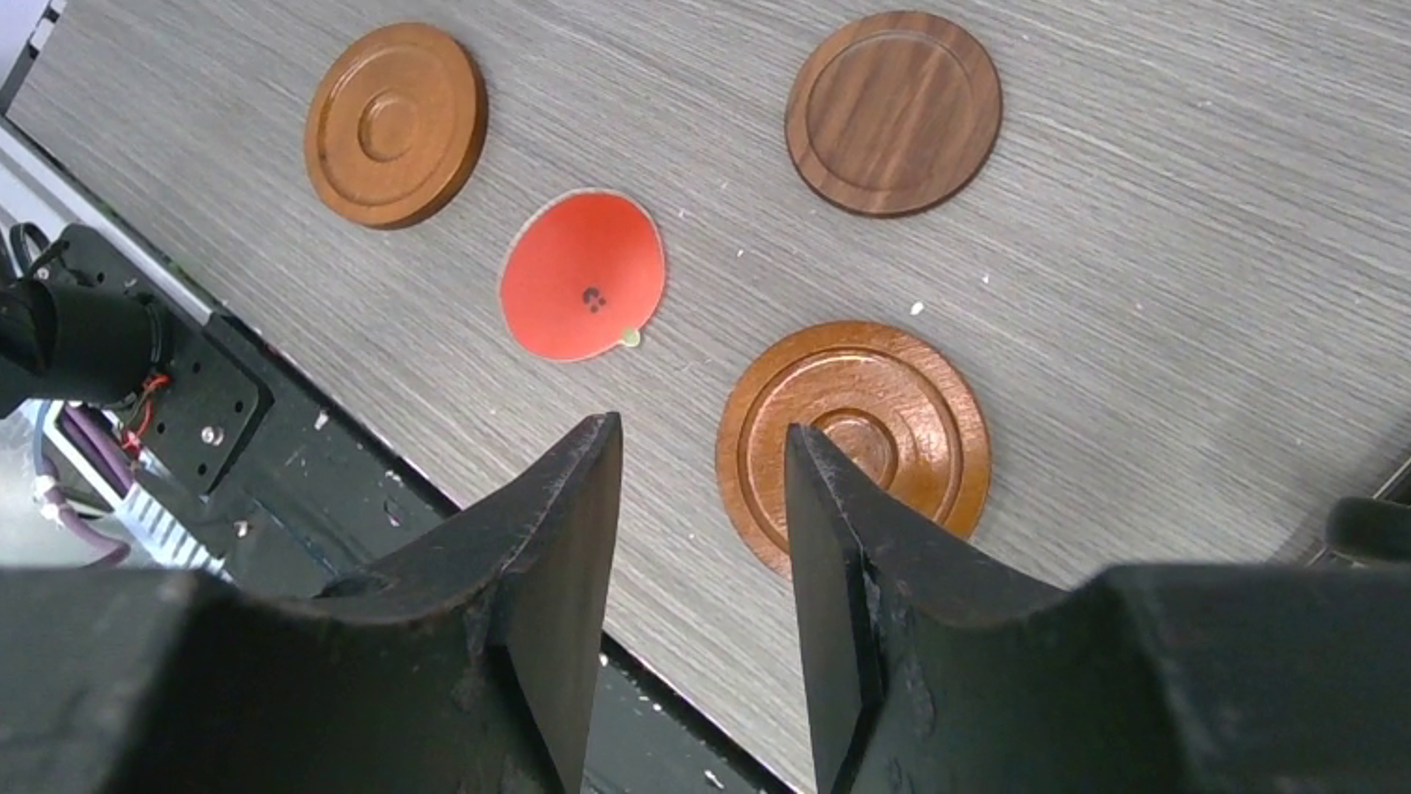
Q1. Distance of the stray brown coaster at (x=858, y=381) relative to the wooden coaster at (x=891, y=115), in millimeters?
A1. distance from the wooden coaster at (x=891, y=115) to the stray brown coaster at (x=858, y=381) is roughly 113 mm

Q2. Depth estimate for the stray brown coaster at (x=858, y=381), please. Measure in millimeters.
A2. The distance from the camera to the stray brown coaster at (x=858, y=381) is 327 mm.

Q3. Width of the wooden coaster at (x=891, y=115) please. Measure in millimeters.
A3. A grasp on the wooden coaster at (x=891, y=115) requires a jaw opening of about 89 mm.

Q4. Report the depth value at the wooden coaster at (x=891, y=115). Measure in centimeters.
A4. In this image, the depth of the wooden coaster at (x=891, y=115) is roughly 33.9 cm.

